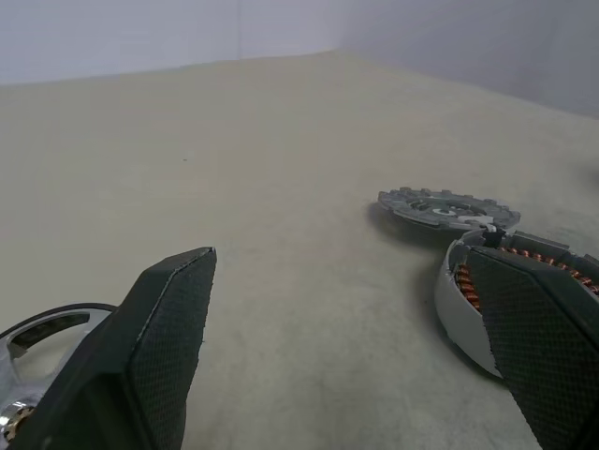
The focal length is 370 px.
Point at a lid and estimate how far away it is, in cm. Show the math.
Position in the image: (444, 210)
Opposite edges: (381, 205), (519, 215)
Apparent size = √((519 − 381)² + (215 − 205)²) = 138 px
Physical size ≈ 8.5 cm
Depth = focal length × physical size / apparent size = 370 × 8.5 / 138 = 22.8 cm
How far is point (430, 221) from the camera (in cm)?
21.2
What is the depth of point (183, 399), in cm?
7.5
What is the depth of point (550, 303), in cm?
6.7
